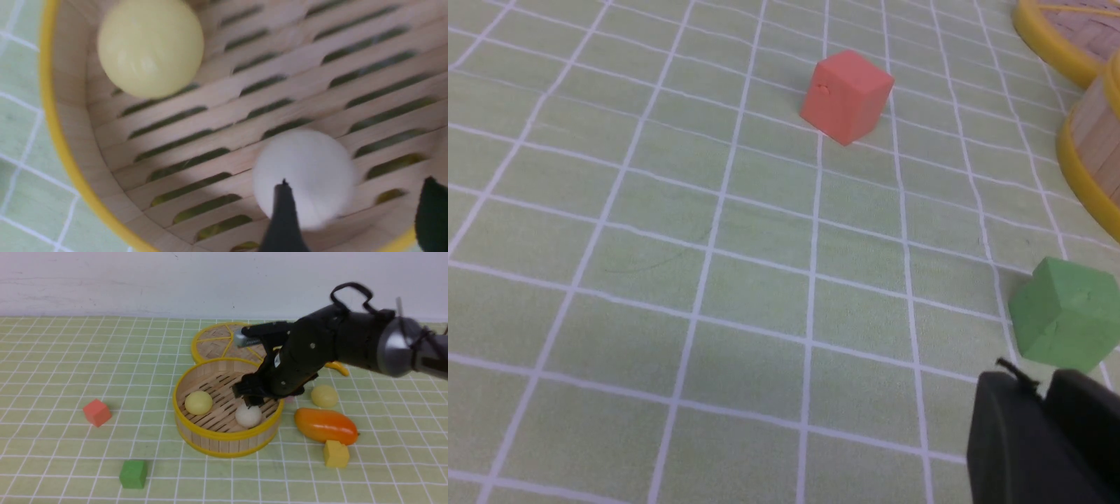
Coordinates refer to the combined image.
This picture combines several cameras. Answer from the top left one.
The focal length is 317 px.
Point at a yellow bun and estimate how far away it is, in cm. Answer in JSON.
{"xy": [150, 47], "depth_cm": 16.8}
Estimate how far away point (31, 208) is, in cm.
23.6
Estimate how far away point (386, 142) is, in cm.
19.3
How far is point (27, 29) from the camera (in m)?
0.245
